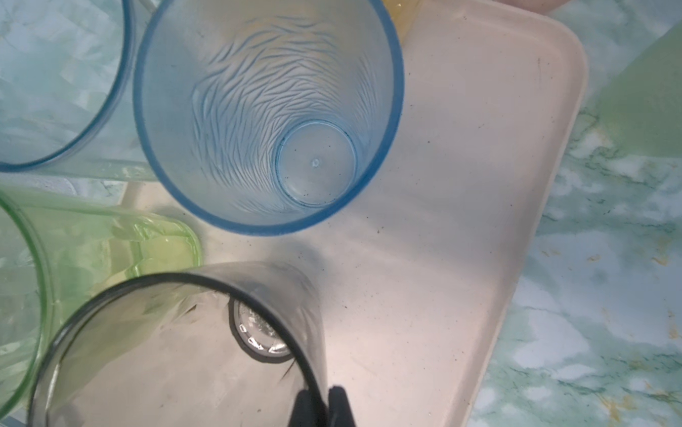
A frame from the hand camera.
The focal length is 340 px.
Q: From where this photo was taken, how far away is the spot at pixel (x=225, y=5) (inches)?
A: around 4.3 inches
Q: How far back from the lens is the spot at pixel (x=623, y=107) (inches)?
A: around 8.2 inches
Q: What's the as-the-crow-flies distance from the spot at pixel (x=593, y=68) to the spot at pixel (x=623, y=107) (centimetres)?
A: around 4.1 centimetres
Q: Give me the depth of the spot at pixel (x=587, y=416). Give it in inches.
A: around 9.0 inches
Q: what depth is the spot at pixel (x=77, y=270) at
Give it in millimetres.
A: around 119 millimetres
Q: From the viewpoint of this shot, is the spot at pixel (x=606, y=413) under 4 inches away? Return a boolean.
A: false
